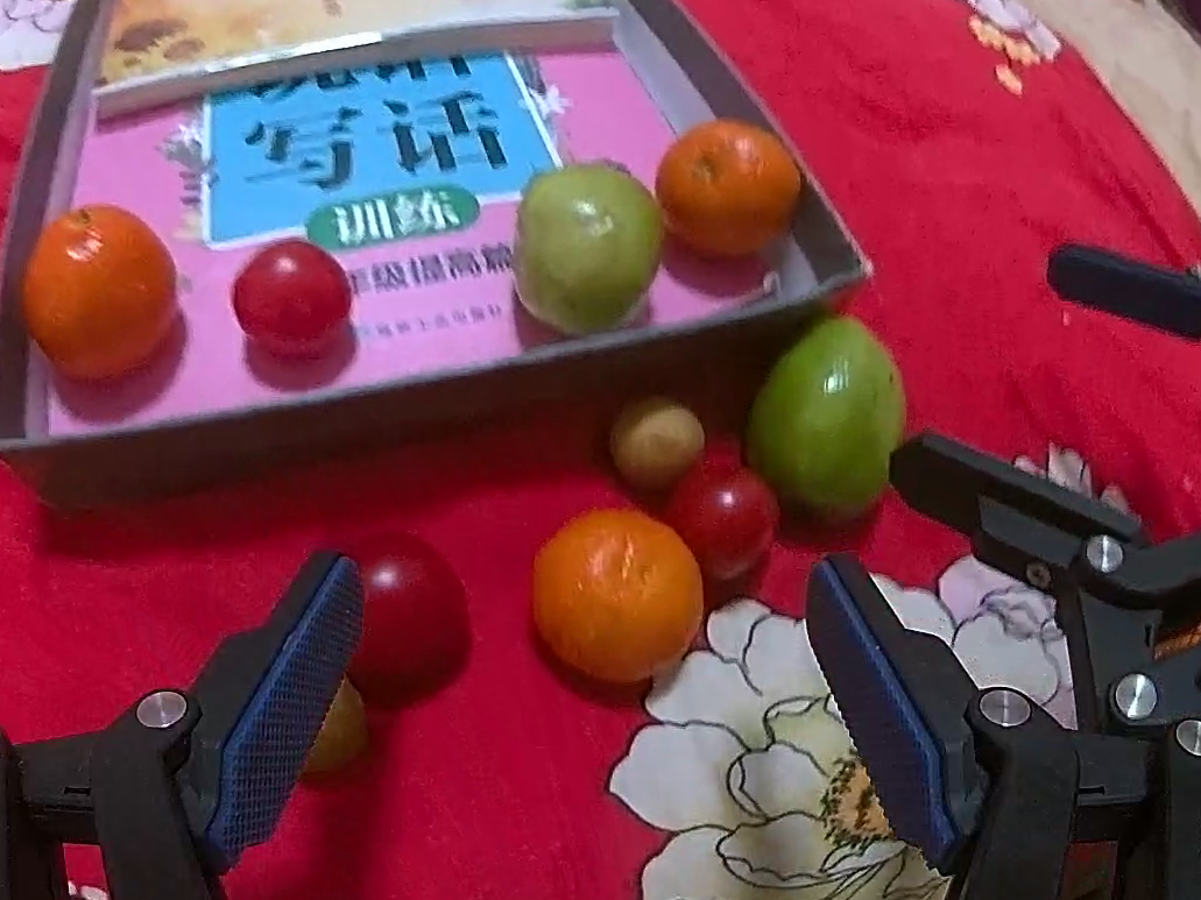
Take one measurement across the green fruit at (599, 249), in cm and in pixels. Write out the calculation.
Actual size ≈ 3.5 cm
Edges: (514, 249), (661, 249)
Size in the image = 661 − 514 = 147 px
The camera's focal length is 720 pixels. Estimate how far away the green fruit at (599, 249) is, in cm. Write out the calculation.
Distance = focal length × actual size ÷ size in the image = 720 × 3.5 ÷ 147 = 17.1 cm
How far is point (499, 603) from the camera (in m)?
0.156
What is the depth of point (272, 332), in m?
0.156
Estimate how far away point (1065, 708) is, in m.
0.162
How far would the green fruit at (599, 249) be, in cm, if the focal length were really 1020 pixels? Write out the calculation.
Distance = focal length × actual size ÷ size in the image = 1020 × 3.5 ÷ 147 = 24.3 cm
